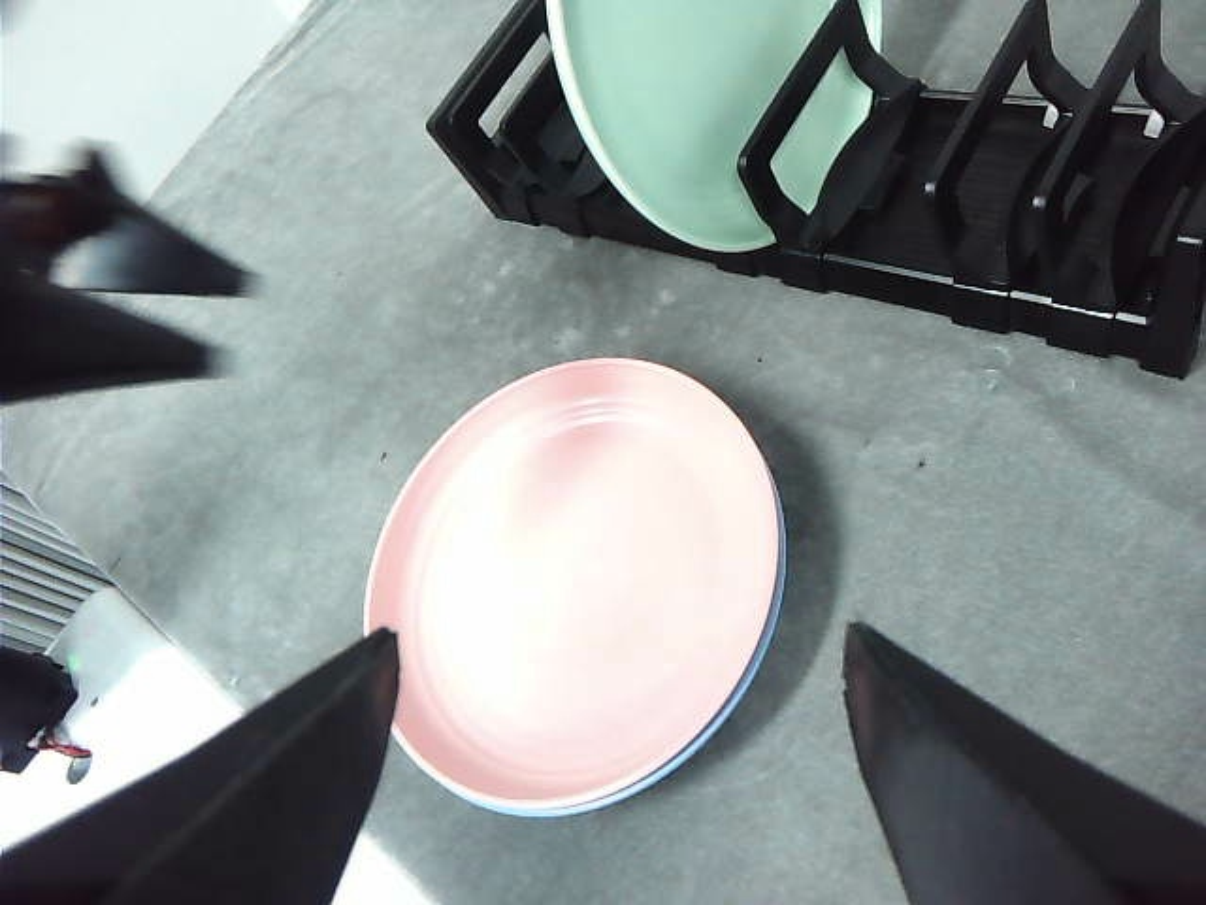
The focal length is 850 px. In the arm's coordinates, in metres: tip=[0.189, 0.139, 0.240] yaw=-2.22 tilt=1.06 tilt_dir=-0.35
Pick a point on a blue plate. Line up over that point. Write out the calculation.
Blue plate: at (730, 706)
Going straight down, the gripper lands at: (925, 881)
Gap right in the picture ≈ -0.053 m
Gap up in the picture ≈ 0.059 m
Picture right, in the arm's axes = (cos(yaw), sin(yaw)) = (cos(-2.22), sin(-2.22)) = (-0.605, -0.797)
Picture up, in the arm's axes = (-sin(yaw), cos(yaw)) = (0.797, -0.605)
Move = gap right × picture right + gap up × picture up = -0.053 × (-0.605, -0.797) + 0.059 × (0.797, -0.605) = (0.079, 0.007) m
Goal = tip + move = (0.189, 0.139) + (0.079, 0.007) = (0.268, 0.146) m
Distance to move = √(0.079² + 0.007²) = 0.079 m
Already lined up (within 0.02 m)? 0.079 ≥ 0.02, so no
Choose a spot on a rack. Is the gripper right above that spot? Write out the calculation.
Rack: at (980, 210)
Going straight down, the gripper lands at: (925, 881)
Gap right in the picture ≈ 0.082 m
Gap up in the picture ≈ 0.258 m
Picture right, in the arm's axes = (cos(yaw), sin(yaw)) = (cos(-2.22), sin(-2.22)) = (-0.605, -0.797)
Picture up, in the arm's axes = (-sin(yaw), cos(yaw)) = (0.797, -0.605)
Move = gap right × picture right + gap up × picture up = 0.082 × (-0.605, -0.797) + 0.258 × (0.797, -0.605) = (0.156, -0.221) m
Goal = tip + move = (0.189, 0.139) + (0.156, -0.221) = (0.345, -0.082) m
Distance to move = √(0.156² + (-0.221)²) = 0.271 m
Lined up (within 0.02 m)? 0.271 ≥ 0.02, so no
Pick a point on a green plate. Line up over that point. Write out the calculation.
Green plate: at (688, 104)
Going straight down, the gripper lands at: (925, 881)
Gap right in the picture ≈ -0.023 m
Gap up in the picture ≈ 0.308 m
Picture right, in the arm's axes = (cos(yaw), sin(yaw)) = (cos(-2.22), sin(-2.22)) = (-0.605, -0.797)
Picture up, in the arm's axes = (-sin(yaw), cos(yaw)) = (0.797, -0.605)
Move = gap right × picture right + gap up × picture up = -0.023 × (-0.605, -0.797) + 0.308 × (0.797, -0.605) = (0.259, -0.168) m
Goal = tip + move = (0.189, 0.139) + (0.259, -0.168) = (0.448, -0.029) m
Distance to move = √(0.259² + (-0.168)²) = 0.309 m
Already lined up (within 0.02 m)? 0.309 ≥ 0.02, so no
